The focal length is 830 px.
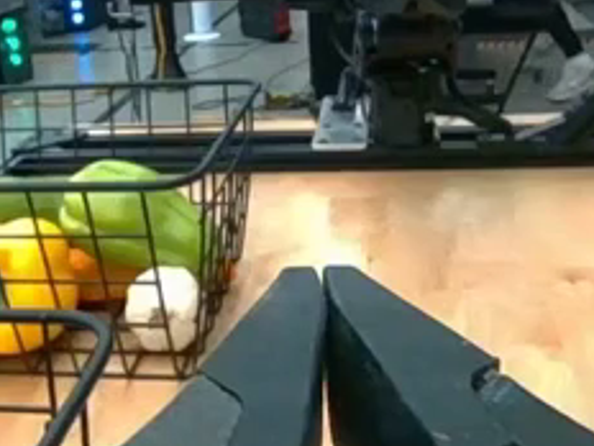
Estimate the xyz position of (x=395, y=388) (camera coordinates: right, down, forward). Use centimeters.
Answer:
(0.9, 1.5, 7.6)

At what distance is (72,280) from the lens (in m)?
0.469

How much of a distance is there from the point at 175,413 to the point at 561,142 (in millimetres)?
728

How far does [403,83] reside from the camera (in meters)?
0.742

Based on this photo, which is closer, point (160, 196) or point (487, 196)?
point (160, 196)

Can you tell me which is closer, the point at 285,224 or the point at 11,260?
the point at 11,260

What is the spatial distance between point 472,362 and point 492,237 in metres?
0.549

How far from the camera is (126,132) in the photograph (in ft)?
2.898

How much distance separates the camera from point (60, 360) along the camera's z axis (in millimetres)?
474

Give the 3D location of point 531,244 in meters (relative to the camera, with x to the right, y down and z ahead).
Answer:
(0.163, 0.014, 0.596)

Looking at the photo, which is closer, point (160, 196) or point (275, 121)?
point (160, 196)

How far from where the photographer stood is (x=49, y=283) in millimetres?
458

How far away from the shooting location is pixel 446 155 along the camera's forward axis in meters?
0.757

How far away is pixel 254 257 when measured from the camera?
1.962 ft

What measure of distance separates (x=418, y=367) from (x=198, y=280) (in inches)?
16.37

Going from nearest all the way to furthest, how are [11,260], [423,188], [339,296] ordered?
[339,296], [11,260], [423,188]

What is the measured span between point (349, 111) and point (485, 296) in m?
0.359

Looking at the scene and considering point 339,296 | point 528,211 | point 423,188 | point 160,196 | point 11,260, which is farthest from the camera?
point 423,188

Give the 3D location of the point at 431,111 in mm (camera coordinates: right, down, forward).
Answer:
(121, -102, 761)

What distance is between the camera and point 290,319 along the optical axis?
8.9 centimetres

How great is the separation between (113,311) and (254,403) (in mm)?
460

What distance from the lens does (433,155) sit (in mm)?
757

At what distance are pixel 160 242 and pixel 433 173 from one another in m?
0.335
